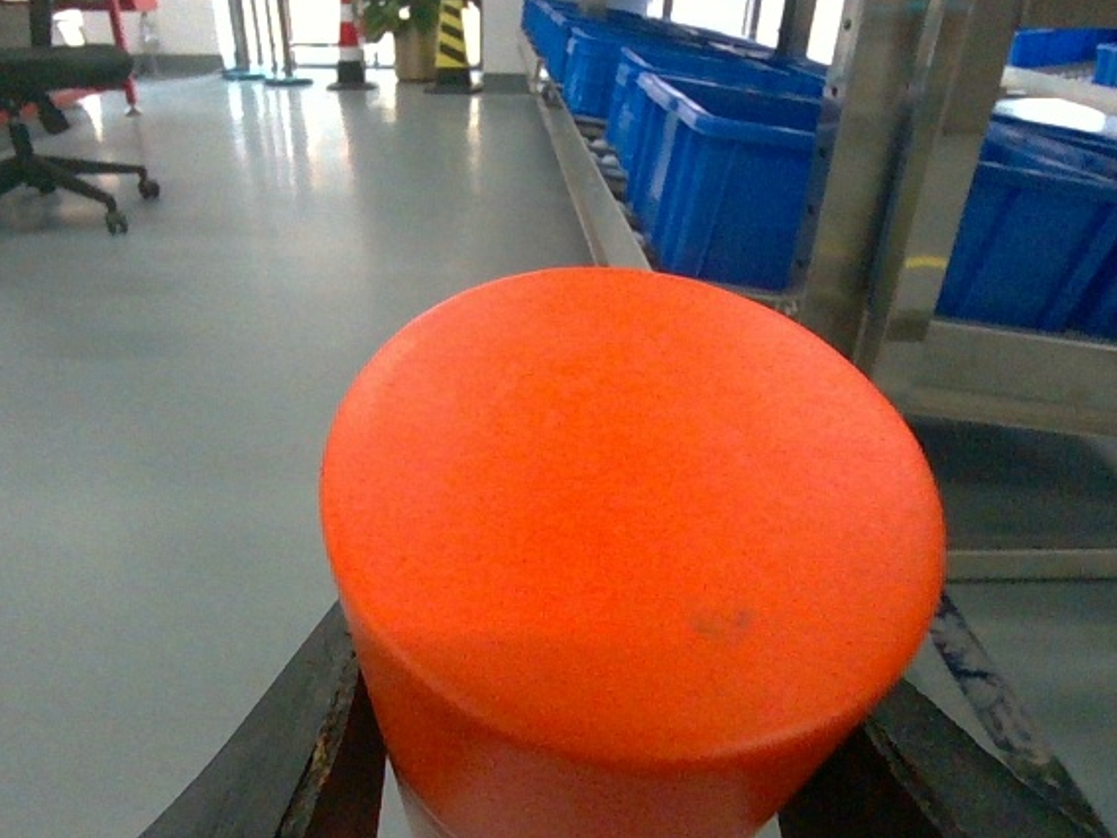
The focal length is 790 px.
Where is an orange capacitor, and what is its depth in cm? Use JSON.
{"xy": [632, 591], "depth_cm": 5.9}
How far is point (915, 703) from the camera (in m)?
0.074
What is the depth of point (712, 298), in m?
0.071
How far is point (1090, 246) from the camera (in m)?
0.817
